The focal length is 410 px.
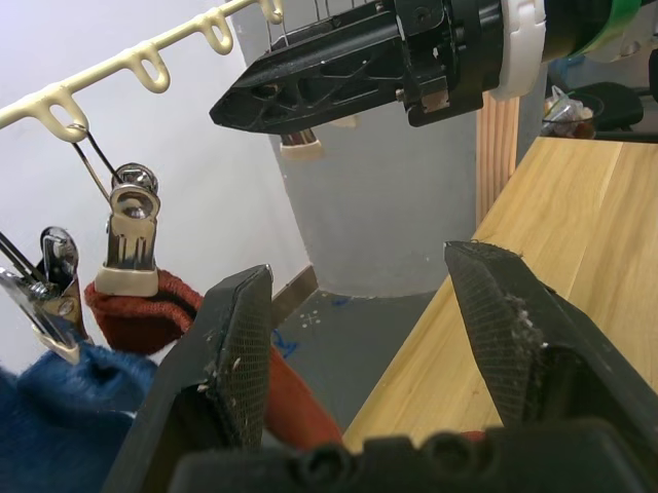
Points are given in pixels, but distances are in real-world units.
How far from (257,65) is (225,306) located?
101mm

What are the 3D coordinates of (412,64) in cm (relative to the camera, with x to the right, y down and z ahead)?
(2.7, -6.1, 13.9)

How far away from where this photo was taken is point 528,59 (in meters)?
0.14

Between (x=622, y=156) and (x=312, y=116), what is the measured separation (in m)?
0.54

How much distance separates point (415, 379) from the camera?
33.0cm

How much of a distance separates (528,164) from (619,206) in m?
0.12

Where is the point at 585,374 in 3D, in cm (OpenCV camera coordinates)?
(3.8, 2.0, 6.1)

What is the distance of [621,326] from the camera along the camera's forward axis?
1.098 feet

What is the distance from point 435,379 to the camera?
1.075 feet

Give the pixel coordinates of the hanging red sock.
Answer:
(139, 313)

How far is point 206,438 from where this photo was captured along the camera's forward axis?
0.07 m

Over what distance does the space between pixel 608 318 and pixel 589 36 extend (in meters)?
0.28

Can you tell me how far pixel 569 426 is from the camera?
0.05 meters

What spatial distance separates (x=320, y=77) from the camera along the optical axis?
0.14 metres

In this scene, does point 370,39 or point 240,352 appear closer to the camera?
point 240,352

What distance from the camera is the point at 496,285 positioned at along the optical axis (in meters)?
0.07

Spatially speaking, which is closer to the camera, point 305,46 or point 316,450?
point 316,450

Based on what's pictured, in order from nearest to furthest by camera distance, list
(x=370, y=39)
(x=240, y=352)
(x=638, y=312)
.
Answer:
1. (x=240, y=352)
2. (x=370, y=39)
3. (x=638, y=312)
